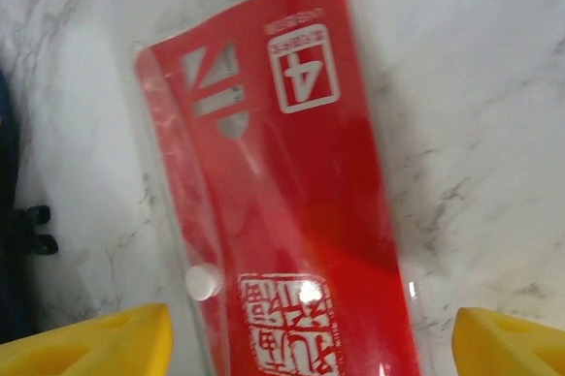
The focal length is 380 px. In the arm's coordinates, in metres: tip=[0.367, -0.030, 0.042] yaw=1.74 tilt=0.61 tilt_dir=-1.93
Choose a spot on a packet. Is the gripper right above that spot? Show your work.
Packet: at (282, 186)
Spot straight below the gripper: (350, 294)
Offset right in the picture ≈ -0.022 m
Offset up in the picture ≈ 0.030 m
Picture right, in the arm's axes = (cos(yaw), sin(yaw)) = (cos(1.74), sin(1.74)) = (-0.168, 0.986)
Picture up, in the arm's axes = (-sin(yaw), cos(yaw)) = (-0.986, -0.168)
Move = offset right × picture right + offset up × picture up = -0.022 × (-0.168, 0.986) + 0.030 × (-0.986, -0.168) = (-0.026, -0.027) m
Goal = tip + move = (0.367, -0.030) + (-0.026, -0.027) = (0.341, -0.057) m
Distance to move = √((-0.026)² + (-0.027)²) = 0.037 m
Lined up (within 0.02 m)? 0.037 ≥ 0.02, so no
